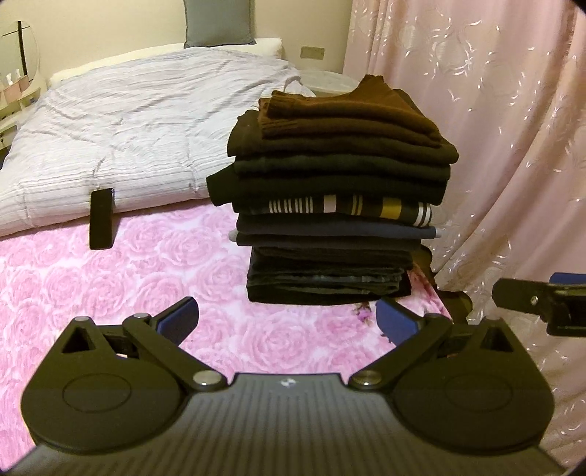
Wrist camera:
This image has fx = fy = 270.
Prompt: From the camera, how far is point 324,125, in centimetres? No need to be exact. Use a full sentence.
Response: Point 324,125 has a depth from the camera of 33cm.

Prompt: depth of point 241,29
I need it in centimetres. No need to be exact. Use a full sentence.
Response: Point 241,29 lies at roughly 124cm from the camera.

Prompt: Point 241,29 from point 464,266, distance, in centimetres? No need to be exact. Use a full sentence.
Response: The actual distance between point 241,29 and point 464,266 is close to 167cm.

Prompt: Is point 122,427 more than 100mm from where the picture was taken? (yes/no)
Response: No.

